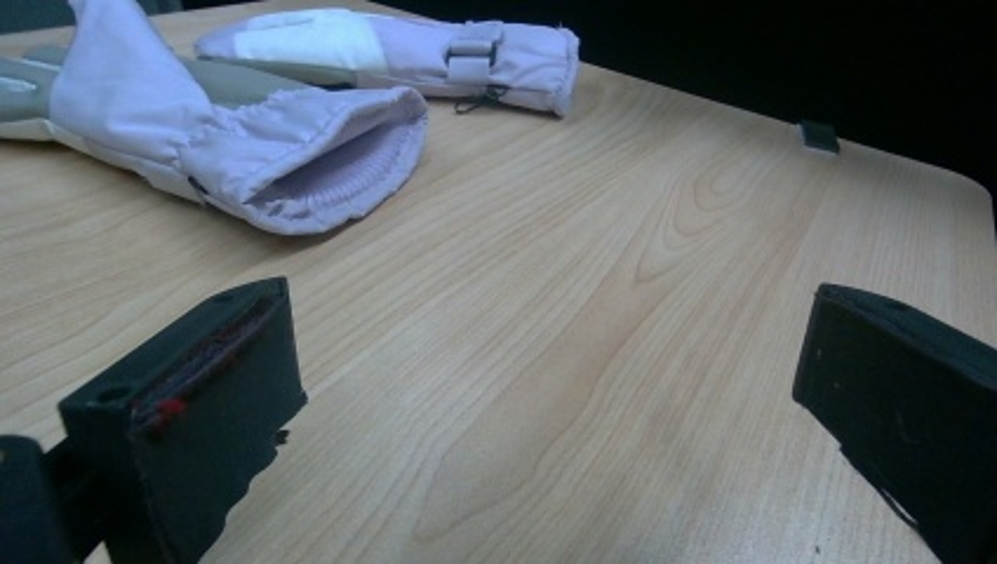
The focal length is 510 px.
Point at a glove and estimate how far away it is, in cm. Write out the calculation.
Location: (485, 59)
Edges: (219, 28), (574, 73)
Span in the image = √((574 - 219)² + (73 - 28)²) = 358 px
Real span ≈ 22.9 cm
Distance from the camera = focal length × real span / span in the image = 510 × 22.9 / 358 = 32.6 cm
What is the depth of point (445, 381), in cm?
15.9
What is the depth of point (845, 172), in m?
0.305
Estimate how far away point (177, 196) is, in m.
0.225
